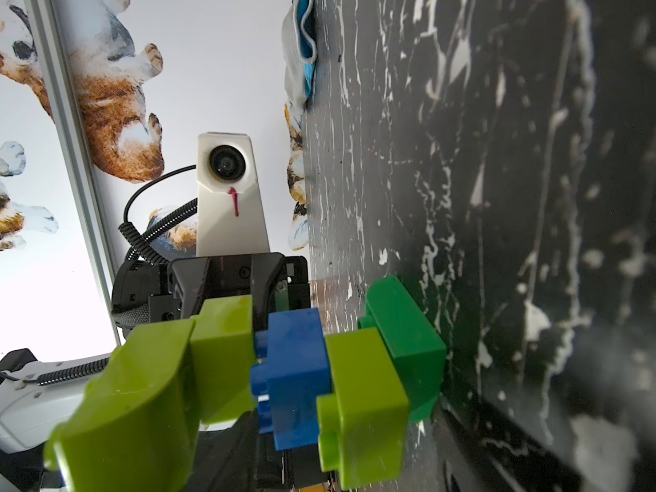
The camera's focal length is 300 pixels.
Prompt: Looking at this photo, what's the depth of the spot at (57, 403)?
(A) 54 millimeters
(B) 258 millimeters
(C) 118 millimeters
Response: (B)

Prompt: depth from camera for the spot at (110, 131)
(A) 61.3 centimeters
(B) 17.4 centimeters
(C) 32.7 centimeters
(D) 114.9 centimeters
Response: (A)

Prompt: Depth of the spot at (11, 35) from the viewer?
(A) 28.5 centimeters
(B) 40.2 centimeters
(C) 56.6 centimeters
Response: (C)

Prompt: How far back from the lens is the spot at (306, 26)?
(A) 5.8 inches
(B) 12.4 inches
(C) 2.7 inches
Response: (B)

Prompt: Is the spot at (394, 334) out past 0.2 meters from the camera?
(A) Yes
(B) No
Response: (B)

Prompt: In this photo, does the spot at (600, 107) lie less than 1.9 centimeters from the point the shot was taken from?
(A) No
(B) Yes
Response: (A)

